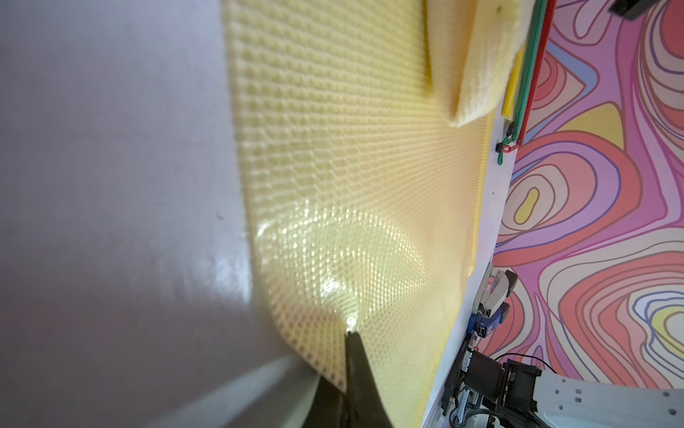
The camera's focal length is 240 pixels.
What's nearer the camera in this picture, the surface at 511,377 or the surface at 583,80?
surface at 511,377
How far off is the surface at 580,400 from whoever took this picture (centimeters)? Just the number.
32.2
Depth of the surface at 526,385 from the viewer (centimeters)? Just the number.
38.7
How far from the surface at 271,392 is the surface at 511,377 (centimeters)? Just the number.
51.4
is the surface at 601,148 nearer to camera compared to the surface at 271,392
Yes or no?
No.
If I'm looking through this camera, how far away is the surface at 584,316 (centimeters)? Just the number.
57.6
